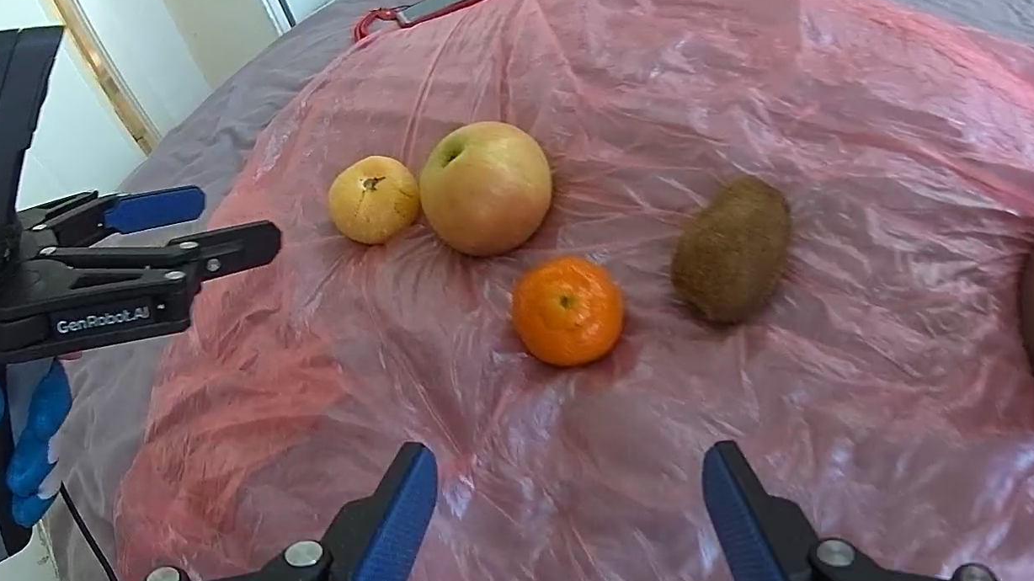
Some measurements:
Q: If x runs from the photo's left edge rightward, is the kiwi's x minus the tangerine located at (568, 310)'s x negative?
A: No
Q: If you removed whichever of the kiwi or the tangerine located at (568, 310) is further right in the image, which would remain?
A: The tangerine
